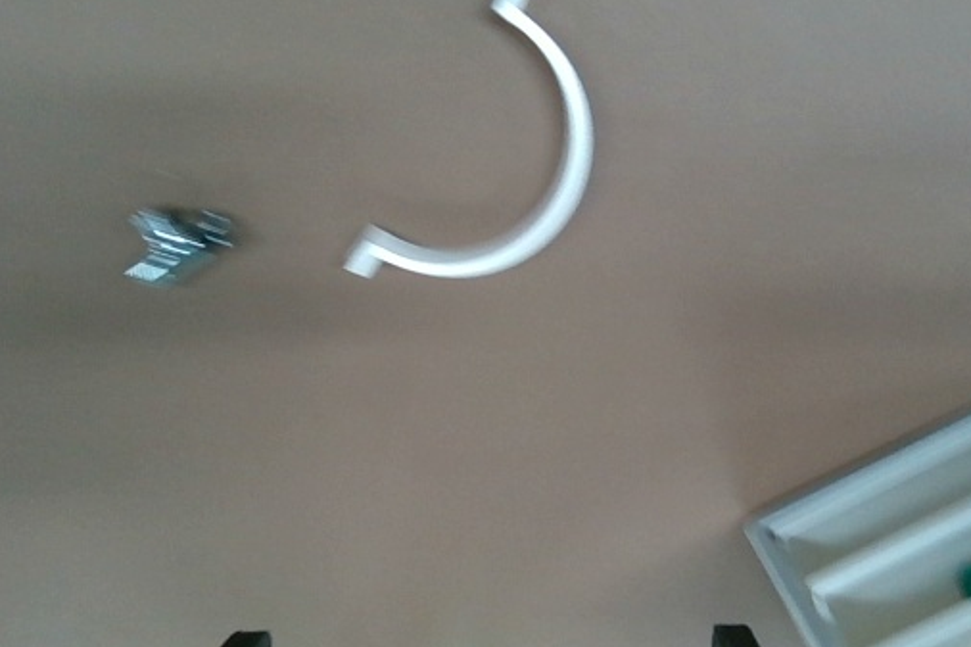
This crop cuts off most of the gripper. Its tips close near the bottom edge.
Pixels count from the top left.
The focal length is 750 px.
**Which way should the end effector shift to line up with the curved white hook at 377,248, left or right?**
Left, that's it.

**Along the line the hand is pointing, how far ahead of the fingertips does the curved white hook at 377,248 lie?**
Around 0.292 m forward.

